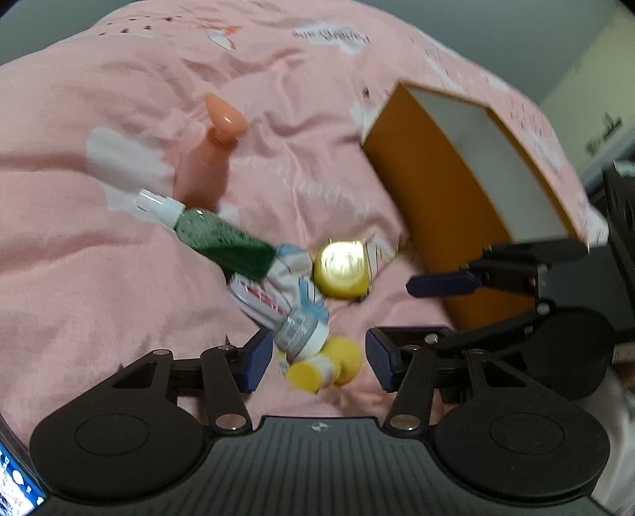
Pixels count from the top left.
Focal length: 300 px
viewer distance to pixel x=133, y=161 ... 187 millimetres
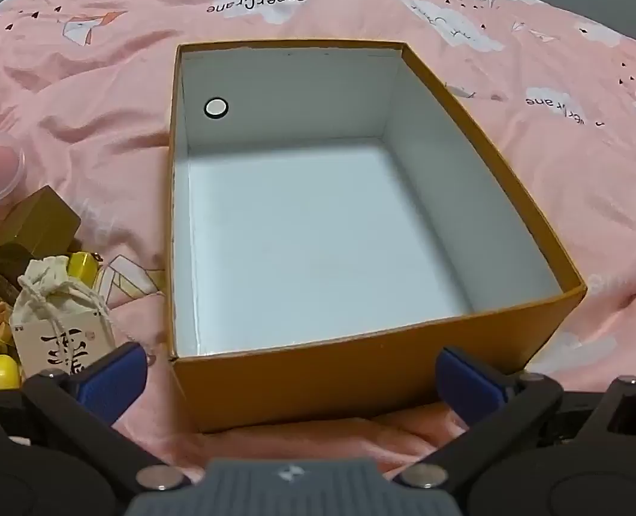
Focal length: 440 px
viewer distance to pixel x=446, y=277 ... 372 millimetres
